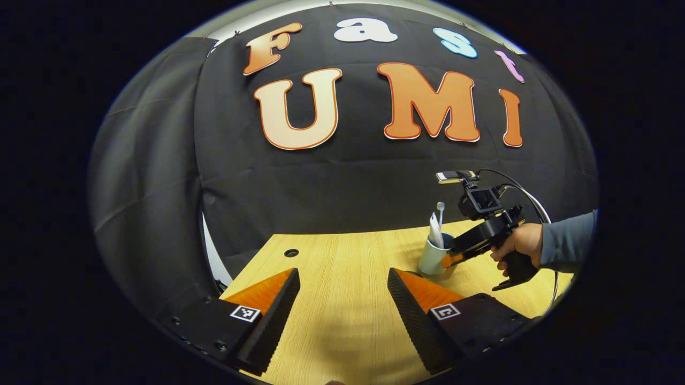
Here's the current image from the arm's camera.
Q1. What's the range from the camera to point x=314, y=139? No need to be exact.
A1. Approx. 61 centimetres.

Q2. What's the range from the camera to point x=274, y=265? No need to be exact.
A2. Approx. 56 centimetres.

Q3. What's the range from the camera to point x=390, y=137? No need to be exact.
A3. Approx. 58 centimetres.

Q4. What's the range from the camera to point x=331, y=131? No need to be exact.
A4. Approx. 59 centimetres.

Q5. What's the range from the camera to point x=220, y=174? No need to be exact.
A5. Approx. 65 centimetres.

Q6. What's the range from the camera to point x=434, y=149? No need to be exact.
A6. Approx. 58 centimetres.

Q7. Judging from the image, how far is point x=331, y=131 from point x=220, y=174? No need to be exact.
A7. Approx. 56 centimetres.

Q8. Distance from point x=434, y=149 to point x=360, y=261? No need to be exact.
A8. Approx. 57 centimetres.

